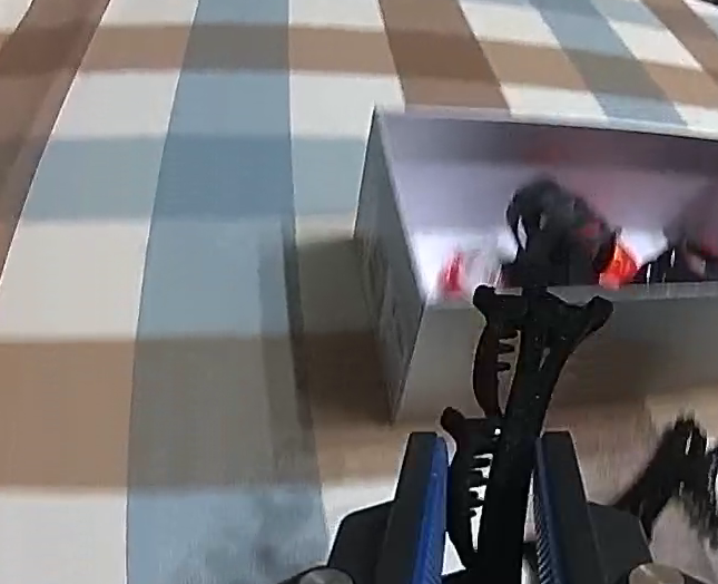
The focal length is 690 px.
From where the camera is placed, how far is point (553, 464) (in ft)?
0.338

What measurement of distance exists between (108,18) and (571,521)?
42.6cm

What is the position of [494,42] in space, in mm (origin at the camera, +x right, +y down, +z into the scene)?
(87, -168, 435)

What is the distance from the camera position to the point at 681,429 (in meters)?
0.230

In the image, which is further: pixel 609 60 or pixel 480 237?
pixel 609 60

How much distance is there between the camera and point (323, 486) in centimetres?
21.3

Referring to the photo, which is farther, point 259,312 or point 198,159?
point 198,159

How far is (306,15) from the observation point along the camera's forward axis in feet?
1.412

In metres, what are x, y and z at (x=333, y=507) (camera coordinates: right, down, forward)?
(-0.009, 0.067, 0.208)

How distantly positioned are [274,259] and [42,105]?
174mm

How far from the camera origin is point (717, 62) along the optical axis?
48.2cm

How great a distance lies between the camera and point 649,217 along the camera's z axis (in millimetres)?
306

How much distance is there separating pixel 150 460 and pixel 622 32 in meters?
0.467

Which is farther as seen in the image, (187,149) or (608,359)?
(187,149)

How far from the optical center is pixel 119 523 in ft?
0.643

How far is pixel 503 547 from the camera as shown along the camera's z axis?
110 mm

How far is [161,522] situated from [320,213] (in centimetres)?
15.1

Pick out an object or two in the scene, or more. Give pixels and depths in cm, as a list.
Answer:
- open silver box (711, 339): 22.2 cm
- long black toothed hair clip (528, 372): 12.7 cm
- checked tablecloth (43, 305): 24.8 cm
